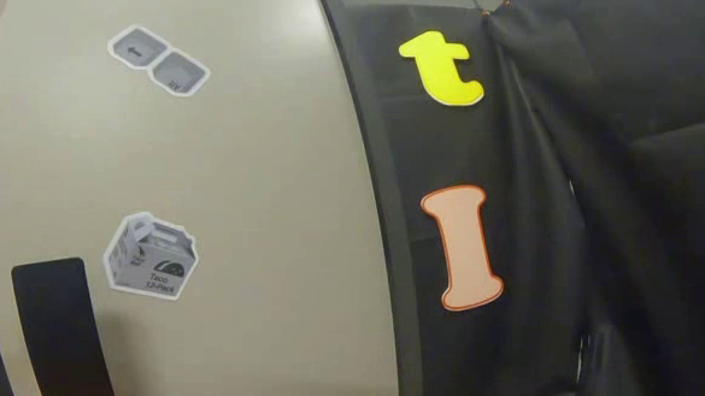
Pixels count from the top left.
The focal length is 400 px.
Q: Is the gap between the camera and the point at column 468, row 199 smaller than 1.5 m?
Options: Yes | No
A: Yes
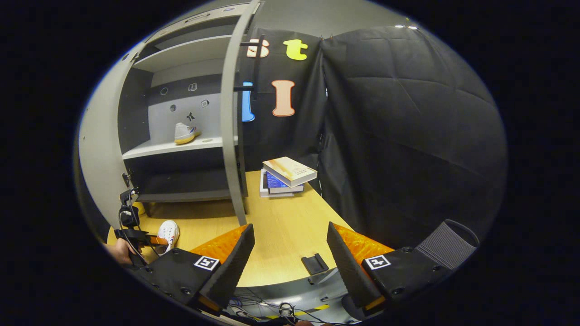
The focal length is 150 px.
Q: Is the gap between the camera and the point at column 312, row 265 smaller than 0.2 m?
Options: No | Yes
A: No
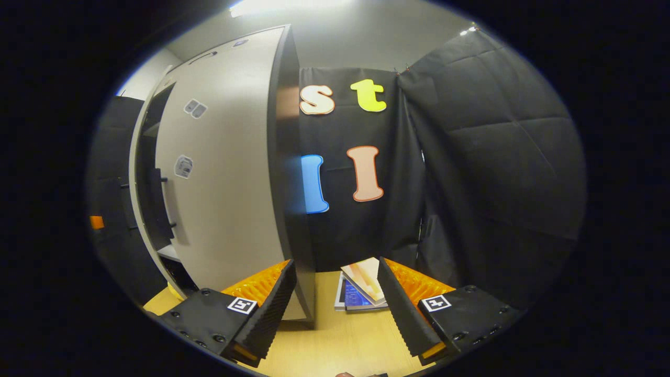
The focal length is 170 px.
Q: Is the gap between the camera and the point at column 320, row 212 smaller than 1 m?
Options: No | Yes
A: Yes
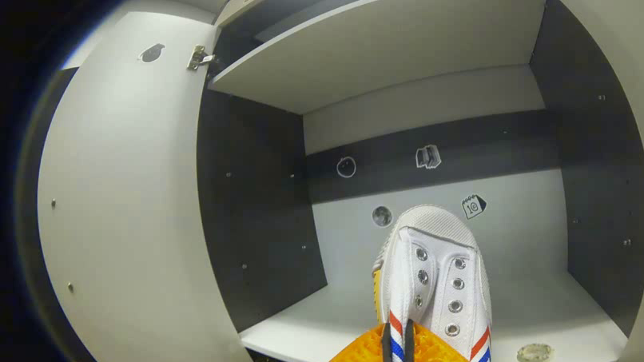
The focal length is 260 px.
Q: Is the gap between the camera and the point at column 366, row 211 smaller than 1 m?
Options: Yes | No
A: Yes
